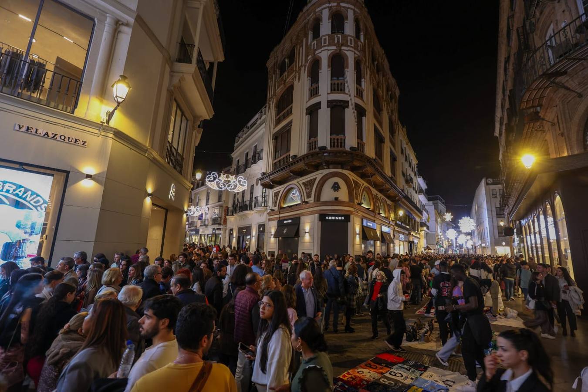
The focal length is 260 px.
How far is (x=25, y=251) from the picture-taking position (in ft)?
21.4

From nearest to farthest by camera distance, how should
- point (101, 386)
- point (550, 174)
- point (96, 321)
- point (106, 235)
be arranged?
point (101, 386)
point (96, 321)
point (106, 235)
point (550, 174)

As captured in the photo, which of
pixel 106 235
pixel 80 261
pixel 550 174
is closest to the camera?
pixel 80 261

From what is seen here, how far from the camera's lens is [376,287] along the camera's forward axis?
283 inches

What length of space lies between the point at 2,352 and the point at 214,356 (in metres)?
2.40

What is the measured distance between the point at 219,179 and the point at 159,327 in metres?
16.7

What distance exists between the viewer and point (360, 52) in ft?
66.7

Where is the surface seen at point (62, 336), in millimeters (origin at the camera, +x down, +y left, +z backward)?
(1227, 2022, -2301)

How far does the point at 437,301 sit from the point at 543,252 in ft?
41.6

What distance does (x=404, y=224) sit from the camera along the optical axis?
103ft

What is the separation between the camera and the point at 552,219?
11297mm

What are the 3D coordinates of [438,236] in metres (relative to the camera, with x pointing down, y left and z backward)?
(11.31, -40.08, -73.12)

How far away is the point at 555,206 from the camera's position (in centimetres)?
1073

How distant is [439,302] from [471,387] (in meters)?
2.78

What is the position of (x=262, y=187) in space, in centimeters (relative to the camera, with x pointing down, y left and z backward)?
(-75, 292, -2436)

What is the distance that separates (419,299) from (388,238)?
1229 cm

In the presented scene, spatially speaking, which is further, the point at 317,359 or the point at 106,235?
the point at 106,235

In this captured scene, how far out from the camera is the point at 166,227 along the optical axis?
12984 millimetres

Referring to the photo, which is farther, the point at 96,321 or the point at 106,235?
the point at 106,235

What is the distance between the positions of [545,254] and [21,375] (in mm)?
18999

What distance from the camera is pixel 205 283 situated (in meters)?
6.02

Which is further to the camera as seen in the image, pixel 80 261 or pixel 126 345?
pixel 80 261

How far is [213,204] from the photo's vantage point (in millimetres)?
33938
